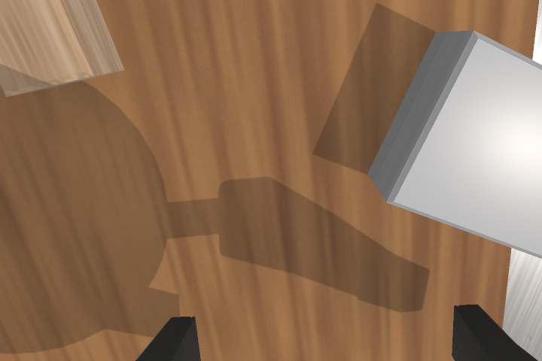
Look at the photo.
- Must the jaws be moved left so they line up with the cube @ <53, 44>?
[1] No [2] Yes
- 2
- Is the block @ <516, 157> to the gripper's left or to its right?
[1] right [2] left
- 1
